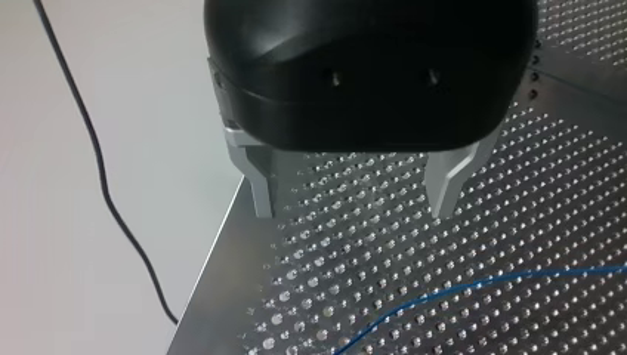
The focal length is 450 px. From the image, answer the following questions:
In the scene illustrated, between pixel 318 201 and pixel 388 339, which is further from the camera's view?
pixel 318 201

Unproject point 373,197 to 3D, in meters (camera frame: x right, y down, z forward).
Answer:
(0.054, 0.006, 0.446)

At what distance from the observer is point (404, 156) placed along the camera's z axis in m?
0.47

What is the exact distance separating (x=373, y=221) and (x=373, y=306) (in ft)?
0.27

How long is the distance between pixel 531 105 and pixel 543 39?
0.410 ft

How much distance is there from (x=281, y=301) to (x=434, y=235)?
16.4 cm

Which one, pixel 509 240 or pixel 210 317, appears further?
pixel 509 240

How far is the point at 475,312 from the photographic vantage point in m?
0.41

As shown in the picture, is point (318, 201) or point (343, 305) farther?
point (318, 201)

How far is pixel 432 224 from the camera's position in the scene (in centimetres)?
44.6

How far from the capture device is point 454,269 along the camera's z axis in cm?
42.8

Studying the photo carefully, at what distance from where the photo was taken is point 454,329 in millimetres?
404

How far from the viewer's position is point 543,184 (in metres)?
0.50

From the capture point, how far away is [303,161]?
1.469 ft

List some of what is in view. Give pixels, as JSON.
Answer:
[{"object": "black wire", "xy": [108, 200]}]

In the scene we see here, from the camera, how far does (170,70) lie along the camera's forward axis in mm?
552

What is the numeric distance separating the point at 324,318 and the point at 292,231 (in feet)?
0.27

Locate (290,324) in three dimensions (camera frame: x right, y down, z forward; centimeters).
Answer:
(-2.3, 11.1, 37.6)
